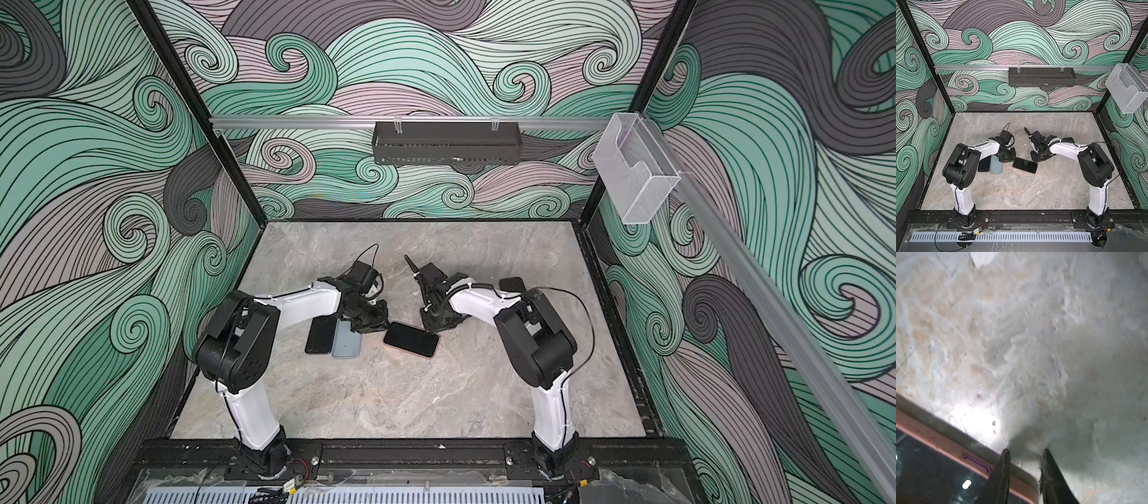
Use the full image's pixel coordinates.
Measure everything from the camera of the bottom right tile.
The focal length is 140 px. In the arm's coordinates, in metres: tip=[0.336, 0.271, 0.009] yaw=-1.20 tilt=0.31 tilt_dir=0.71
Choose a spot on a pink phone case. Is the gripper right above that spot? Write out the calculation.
Pink phone case: pixel (916, 424)
Where the gripper would land: (1024, 453)
Offset right in the image ≈ -0.074 m
Offset up in the image ≈ 0.019 m
Image right, in the arm's axes = (cos(yaw), sin(yaw)) = (cos(-1.20), sin(-1.20)) = (0.362, -0.932)
Image up, in the arm's axes = (-sin(yaw), cos(yaw)) = (0.932, 0.362)
Move = offset right · image right + offset up · image up = -0.074 · (0.362, -0.932) + 0.019 · (0.932, 0.362) = (-0.009, 0.076) m
New position = tip + move = (0.336, 0.271) + (-0.009, 0.076) = (0.327, 0.347) m
Distance to move = √((-0.009)² + 0.076²) = 0.077 m
Lined up (within 0.02 m)? 0.077 ≥ 0.02, so no
